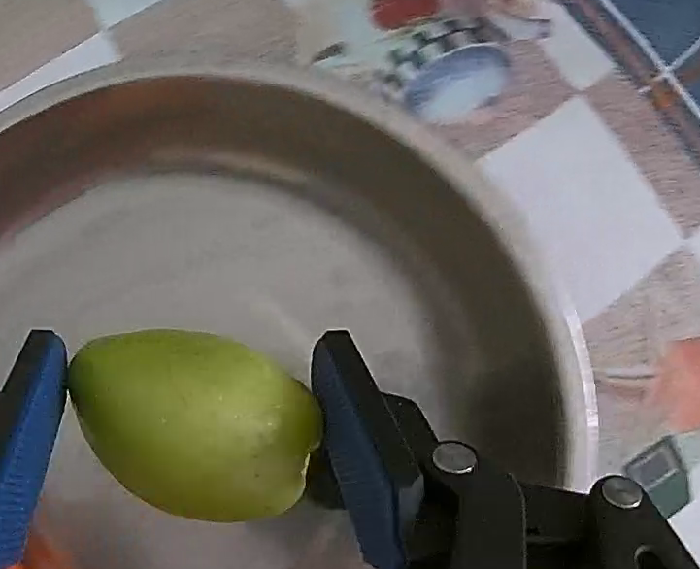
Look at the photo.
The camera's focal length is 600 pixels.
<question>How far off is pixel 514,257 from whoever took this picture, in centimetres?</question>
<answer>14.8 centimetres.</answer>
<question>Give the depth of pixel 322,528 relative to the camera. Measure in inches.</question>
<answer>6.6 inches.</answer>
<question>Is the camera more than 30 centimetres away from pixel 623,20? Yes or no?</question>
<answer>No.</answer>
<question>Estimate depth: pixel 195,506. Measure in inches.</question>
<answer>4.1 inches.</answer>
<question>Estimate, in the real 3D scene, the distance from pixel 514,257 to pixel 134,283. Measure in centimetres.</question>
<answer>11.8 centimetres.</answer>
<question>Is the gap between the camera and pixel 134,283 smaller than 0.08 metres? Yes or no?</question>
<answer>No.</answer>
